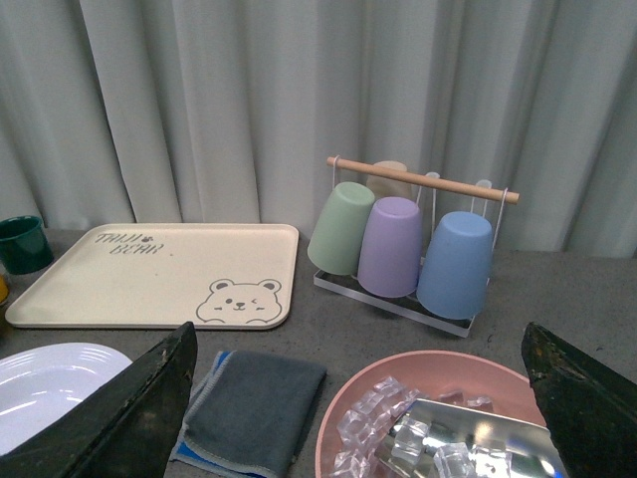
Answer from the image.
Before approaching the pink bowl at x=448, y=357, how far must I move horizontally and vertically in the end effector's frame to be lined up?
0.103m to the right, 0.186m down
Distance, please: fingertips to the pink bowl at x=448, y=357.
0.273m
